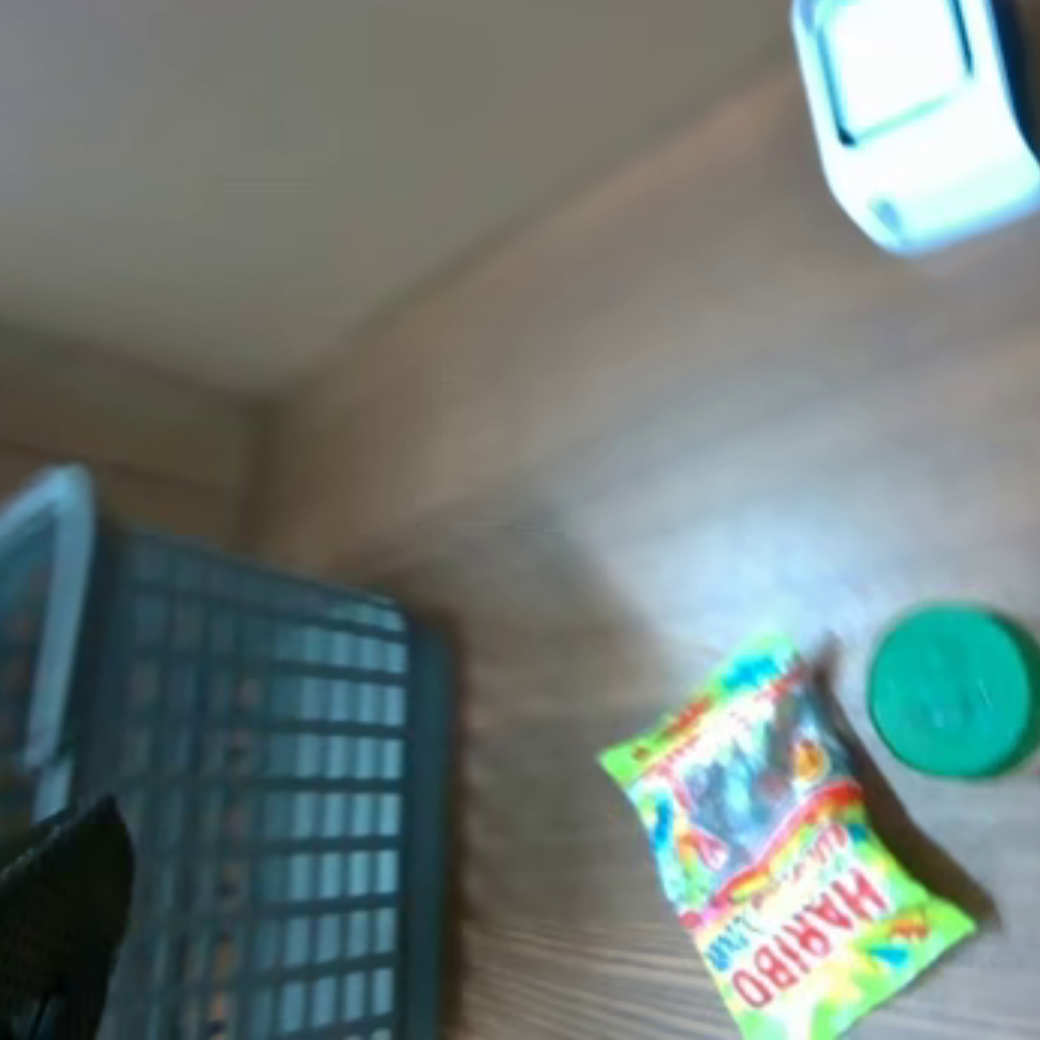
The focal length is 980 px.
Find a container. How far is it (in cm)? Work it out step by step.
Position in the image: (984, 683)
Edge pixels: (988, 611), (988, 776)
Size in the image = 776 − 611 = 165 px
Physical size ≈ 5.9 cm
Depth = focal length × physical size / size in the image = 980 × 5.9 / 165 = 35.0 cm
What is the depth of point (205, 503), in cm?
101.6
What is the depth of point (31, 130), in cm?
64.3
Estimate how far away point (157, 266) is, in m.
0.802
